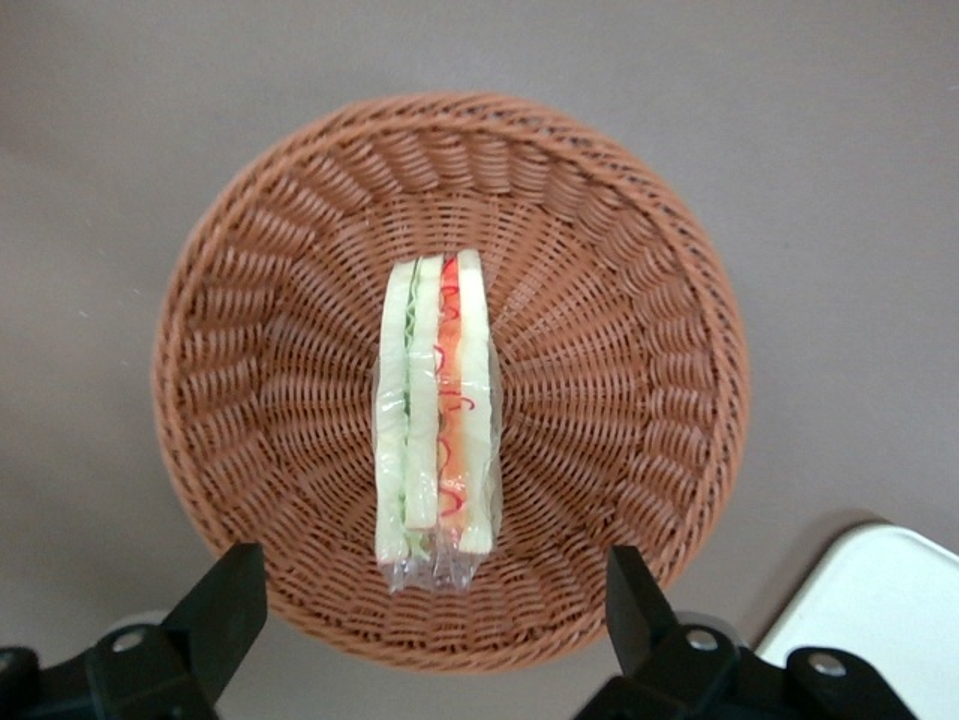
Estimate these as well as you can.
Question: Suppose the image were accidentally flipped left-to-right. On which side of centre would the basket at 300,300 then be, left or right?
Answer: Right.

Question: Which way should the camera turn, right or left, for the basket at 300,300 to leave the frame before whatever is at the centre of the current view does?
Answer: Right.

